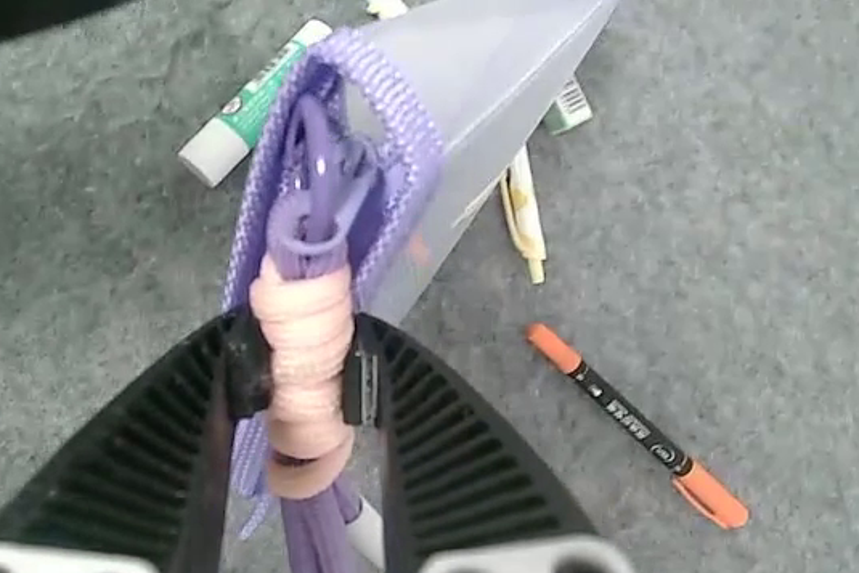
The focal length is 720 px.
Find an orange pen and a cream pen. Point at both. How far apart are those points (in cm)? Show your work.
Orange pen: pixel (635, 426), depth ≈ 33.1 cm
Cream pen: pixel (522, 217), depth ≈ 33.5 cm
Gap in the image plane ≈ 10.7 cm
Depth gap = 33.5 − 33.1 = 0.4 cm
Total distance = √(gap in the image plane² + depth gap²) = √(10.7² + 0.4²) = 10.7 cm
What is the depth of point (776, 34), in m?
0.39
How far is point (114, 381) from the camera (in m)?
0.28
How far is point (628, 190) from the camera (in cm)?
35.3
